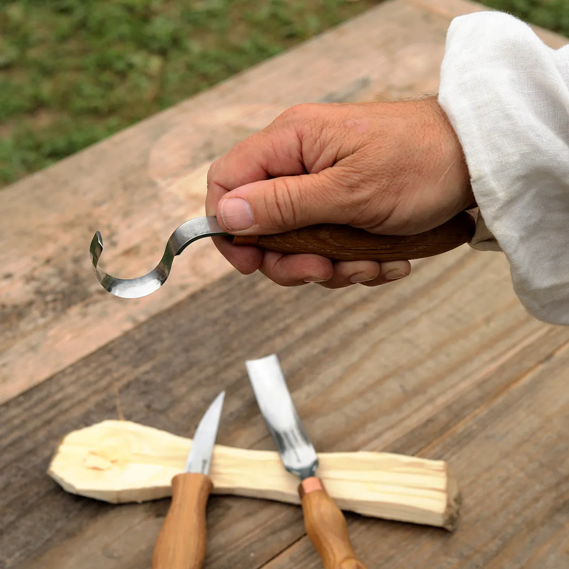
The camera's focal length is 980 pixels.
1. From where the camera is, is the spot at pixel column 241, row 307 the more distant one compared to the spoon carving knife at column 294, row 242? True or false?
True
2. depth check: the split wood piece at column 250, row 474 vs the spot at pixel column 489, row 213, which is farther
The split wood piece at column 250, row 474 is further.
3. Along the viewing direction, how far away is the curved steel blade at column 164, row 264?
I'd say 44.8 centimeters.
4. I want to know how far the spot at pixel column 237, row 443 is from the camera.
It's about 53.4 centimeters away.
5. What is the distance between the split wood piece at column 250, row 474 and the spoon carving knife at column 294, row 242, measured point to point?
13.0 centimeters or so.
